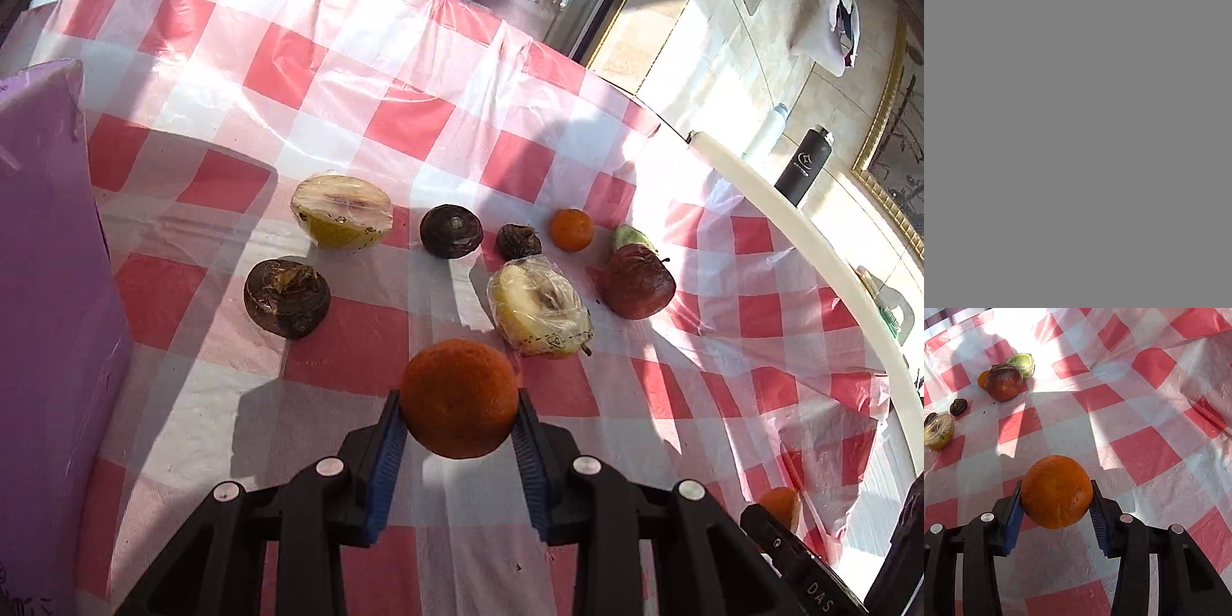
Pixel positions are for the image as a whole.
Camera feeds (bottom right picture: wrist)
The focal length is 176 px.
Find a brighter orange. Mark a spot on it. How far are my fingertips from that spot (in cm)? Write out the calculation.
Where the fingertips would meet: pixel (1058, 490), depth ≈ 12.9 cm
Brighter orange: pixel (1057, 492), depth ≈ 8.8 cm
Ahead = object depth - fingertip depth = 8.8 - 12.9 = -4.1 cm
Right of the fingertips ≈ -0.1 cm
Down from the fingertips ≈ -1.1 cm
Total distance = √(ahead² + right² + down²) = √((-4.1)² + (-0.1)² + (-1.1)²) = 4.2 cm
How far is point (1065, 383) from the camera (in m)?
0.280
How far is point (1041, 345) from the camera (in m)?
0.321
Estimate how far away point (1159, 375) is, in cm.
20.6
